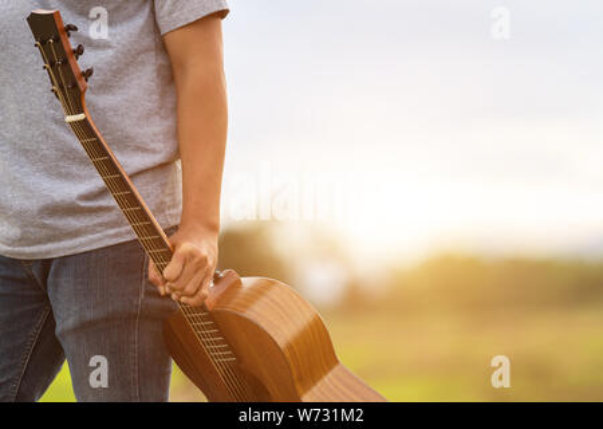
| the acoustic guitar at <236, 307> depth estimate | 151 cm |
